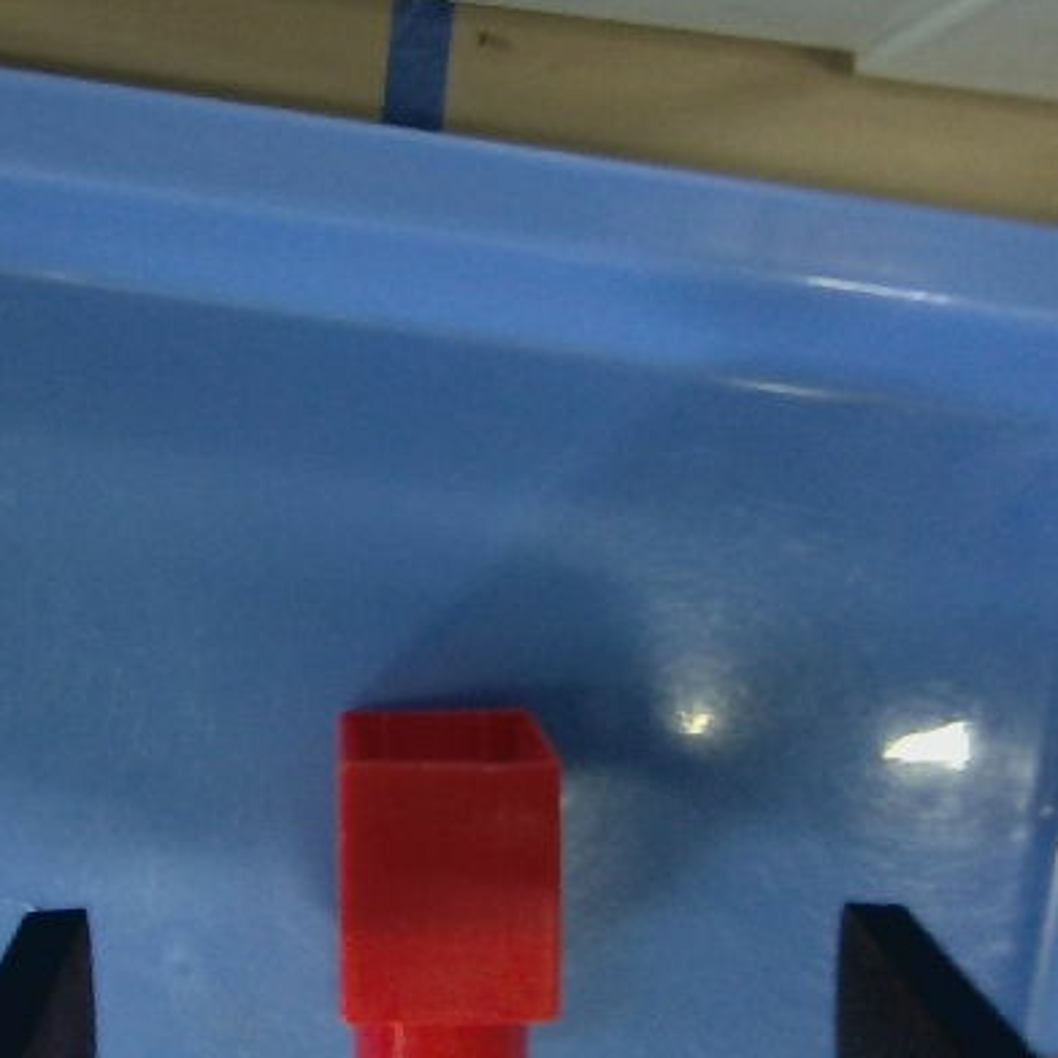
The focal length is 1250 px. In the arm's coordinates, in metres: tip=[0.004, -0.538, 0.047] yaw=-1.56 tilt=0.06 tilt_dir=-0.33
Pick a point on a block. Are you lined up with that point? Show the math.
Block: pixel (442, 894)
Going straight down, the gripper lands at: (463, 894)
Offset right in the picture ~ -0.003 m
Offset up in the picture ~ 0.000 m
Picture right, in the arm's axes = (cos(yaw), sin(yaw)) = (cos(-1.56), sin(-1.56)) = (0.011, -1.000)
Picture up, in the arm's axes = (-sin(yaw), cos(yaw)) = (1.000, 0.011)
Move = offset right * picture right + offset up * picture up = -0.003 * (0.011, -1.000) + 0.000 * (1.000, 0.011) = (0.000, 0.003) m
New position = tip + move = (0.004, -0.538) + (0.000, 0.003) = (0.004, -0.535) m
Length of the move = sqrt(0.000**2 + 0.003**2) = 0.003 m
Lined up (within 0.02 m)? 0.003 < 0.02, so yes
